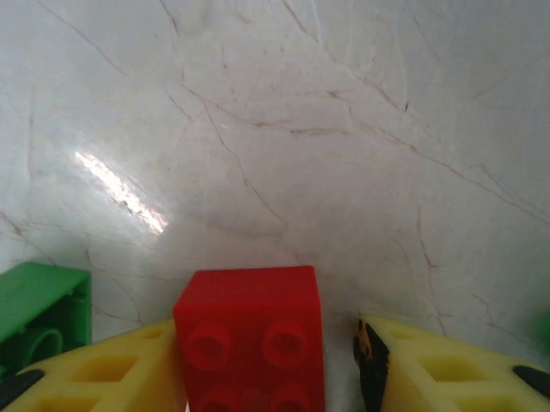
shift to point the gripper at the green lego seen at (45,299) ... 0.053m to the left, 0.019m up
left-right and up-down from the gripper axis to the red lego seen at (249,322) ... 0.006m to the left, 0.019m up
